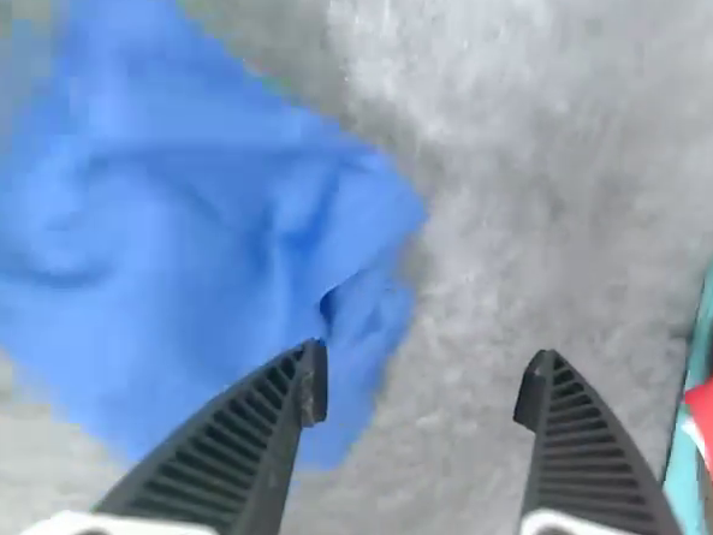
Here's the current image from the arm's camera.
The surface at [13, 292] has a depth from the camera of 233 mm.
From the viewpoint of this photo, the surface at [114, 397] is 242 mm away.
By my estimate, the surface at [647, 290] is 256 mm from the camera.
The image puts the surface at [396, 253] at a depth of 245 mm.
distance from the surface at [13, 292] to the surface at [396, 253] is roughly 164 mm
